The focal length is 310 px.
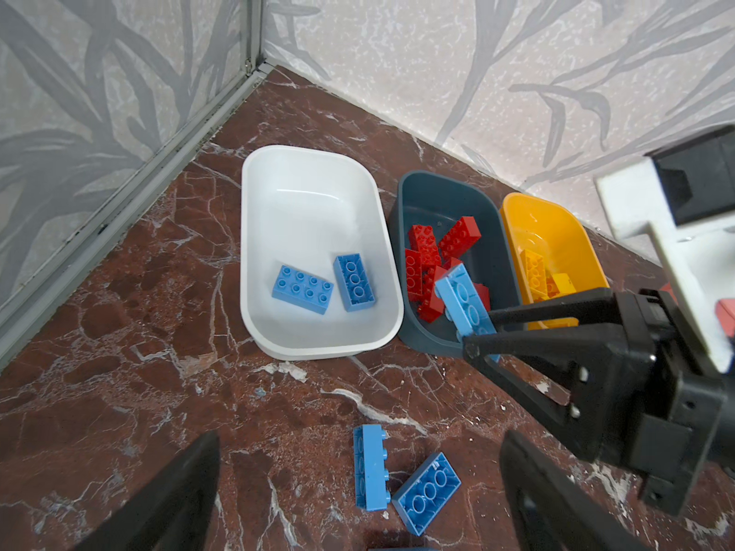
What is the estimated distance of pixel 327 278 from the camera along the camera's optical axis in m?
0.386

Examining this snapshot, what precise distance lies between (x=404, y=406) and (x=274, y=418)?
14.1 cm

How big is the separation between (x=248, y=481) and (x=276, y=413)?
5.6cm

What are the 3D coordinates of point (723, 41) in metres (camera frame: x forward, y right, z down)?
(0.444, 0.497, -0.306)

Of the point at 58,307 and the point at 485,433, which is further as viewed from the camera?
the point at 485,433

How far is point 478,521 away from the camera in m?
0.321

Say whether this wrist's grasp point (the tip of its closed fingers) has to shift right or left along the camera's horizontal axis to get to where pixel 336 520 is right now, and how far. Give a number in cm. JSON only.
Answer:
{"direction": "left", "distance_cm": 2.5}

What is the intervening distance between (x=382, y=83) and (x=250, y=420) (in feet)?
1.859

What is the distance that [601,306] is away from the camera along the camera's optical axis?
0.187 metres

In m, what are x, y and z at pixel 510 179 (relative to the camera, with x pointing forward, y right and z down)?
(0.664, 0.302, -0.191)

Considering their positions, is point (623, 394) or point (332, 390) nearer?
point (623, 394)

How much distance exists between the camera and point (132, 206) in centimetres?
36.3

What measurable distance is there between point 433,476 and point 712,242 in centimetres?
27.5

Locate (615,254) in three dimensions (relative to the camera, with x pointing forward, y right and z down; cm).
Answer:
(64.4, 50.7, -4.1)

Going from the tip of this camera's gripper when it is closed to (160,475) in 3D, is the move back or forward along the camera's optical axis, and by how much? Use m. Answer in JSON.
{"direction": "back", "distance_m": 0.021}

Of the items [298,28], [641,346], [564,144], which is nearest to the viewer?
[641,346]

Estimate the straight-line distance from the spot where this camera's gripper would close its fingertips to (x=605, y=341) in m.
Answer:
0.124

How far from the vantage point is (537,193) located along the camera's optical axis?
0.674 m

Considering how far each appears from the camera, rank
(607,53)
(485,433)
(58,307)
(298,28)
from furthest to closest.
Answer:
(298,28)
(607,53)
(485,433)
(58,307)

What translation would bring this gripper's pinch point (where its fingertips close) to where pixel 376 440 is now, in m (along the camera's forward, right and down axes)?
(0.198, 0.011, 0.095)

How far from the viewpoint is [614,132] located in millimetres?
557

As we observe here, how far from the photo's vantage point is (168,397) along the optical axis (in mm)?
277

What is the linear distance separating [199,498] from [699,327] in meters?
0.193

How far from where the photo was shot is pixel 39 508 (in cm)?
22.0

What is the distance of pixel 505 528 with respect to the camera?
327 millimetres

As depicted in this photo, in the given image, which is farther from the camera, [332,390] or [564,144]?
[564,144]

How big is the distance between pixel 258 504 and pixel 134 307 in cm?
21.0
